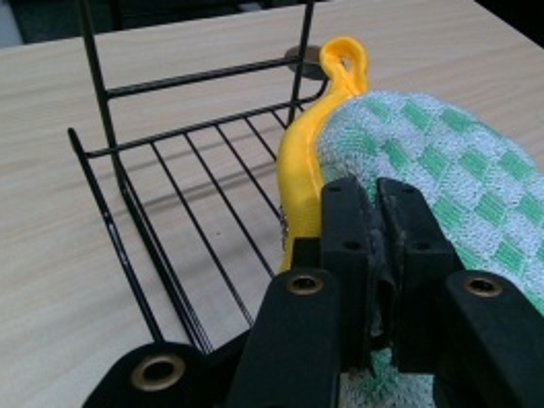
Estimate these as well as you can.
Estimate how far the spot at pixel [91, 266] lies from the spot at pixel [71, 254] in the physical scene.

My estimate is 0.013 meters.

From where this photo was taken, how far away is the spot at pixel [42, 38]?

Maybe 1.353 meters.

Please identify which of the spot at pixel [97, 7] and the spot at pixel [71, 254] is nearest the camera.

The spot at pixel [71, 254], by the look of it.

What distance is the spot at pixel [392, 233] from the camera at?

Roughly 0.089 meters.

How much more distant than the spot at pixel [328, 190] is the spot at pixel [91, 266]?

About 0.121 meters.

